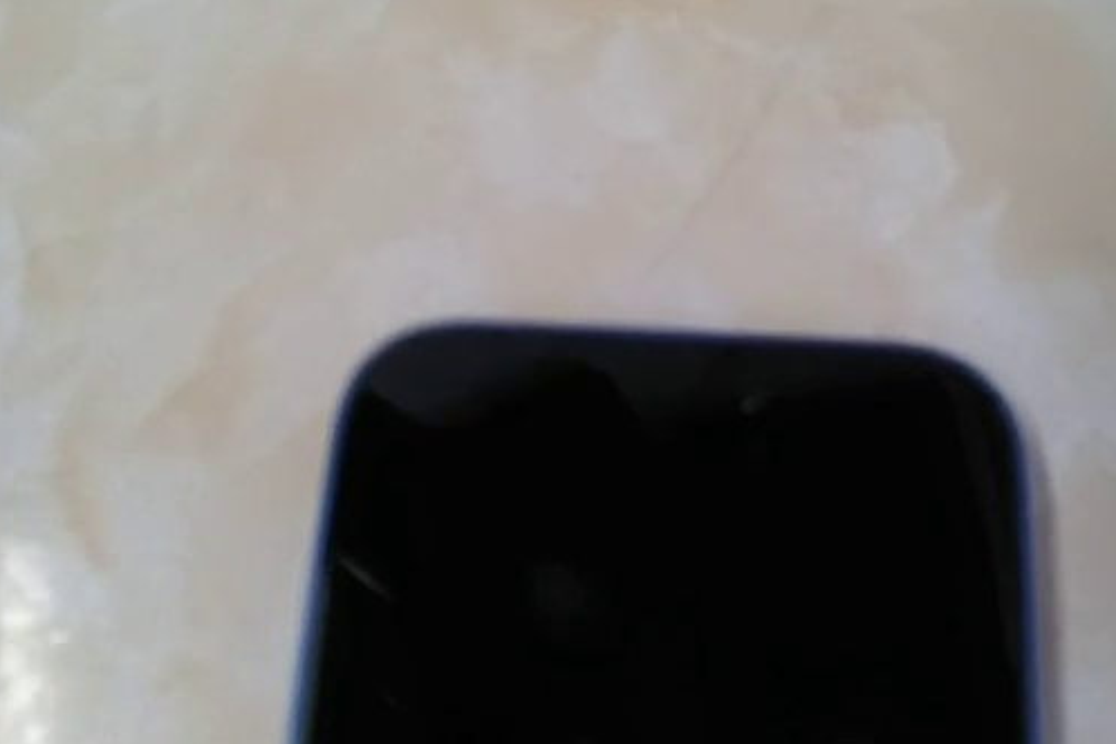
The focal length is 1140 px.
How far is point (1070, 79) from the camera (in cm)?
14.5
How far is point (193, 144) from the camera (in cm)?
14.0
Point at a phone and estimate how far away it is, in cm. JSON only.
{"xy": [671, 711], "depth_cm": 9.6}
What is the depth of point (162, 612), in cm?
11.7
